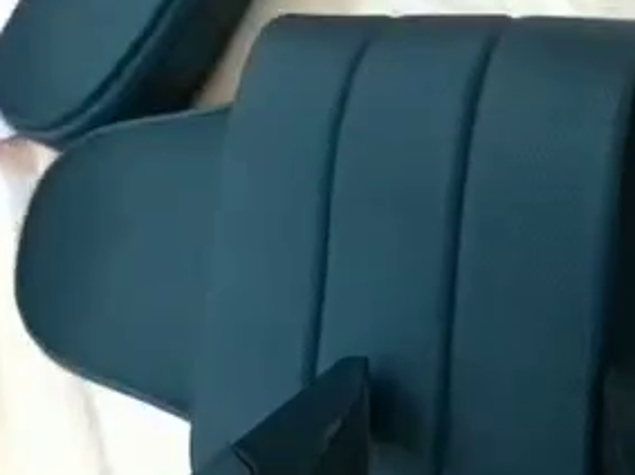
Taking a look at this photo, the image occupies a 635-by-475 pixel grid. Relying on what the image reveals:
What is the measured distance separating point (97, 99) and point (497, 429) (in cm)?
17.4

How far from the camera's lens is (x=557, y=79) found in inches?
3.66

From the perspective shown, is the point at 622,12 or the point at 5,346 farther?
the point at 5,346

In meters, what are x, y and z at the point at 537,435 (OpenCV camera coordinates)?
(0.028, 0.025, 0.089)

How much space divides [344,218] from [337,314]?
1.3cm

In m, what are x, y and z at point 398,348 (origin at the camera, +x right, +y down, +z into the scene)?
(0.011, 0.015, 0.097)

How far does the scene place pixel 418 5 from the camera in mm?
186

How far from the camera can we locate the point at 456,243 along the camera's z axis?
0.095m

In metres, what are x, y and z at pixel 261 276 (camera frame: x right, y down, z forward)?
(-0.008, 0.006, 0.108)

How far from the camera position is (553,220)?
9.0cm

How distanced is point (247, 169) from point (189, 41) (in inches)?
4.47

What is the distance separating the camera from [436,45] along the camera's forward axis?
0.337ft

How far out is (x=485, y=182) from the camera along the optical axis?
9.4 cm

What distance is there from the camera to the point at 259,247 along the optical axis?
0.110 meters

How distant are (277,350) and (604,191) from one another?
0.050 m

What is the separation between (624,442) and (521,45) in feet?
0.178

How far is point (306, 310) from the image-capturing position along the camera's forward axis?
0.102 m

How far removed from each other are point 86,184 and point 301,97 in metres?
0.099

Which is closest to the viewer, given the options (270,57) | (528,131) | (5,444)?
(528,131)

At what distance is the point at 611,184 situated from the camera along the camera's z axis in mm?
88

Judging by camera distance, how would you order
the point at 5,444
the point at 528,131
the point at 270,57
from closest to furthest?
the point at 528,131
the point at 270,57
the point at 5,444

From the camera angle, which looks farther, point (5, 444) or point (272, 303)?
point (5, 444)

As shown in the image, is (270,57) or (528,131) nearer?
(528,131)
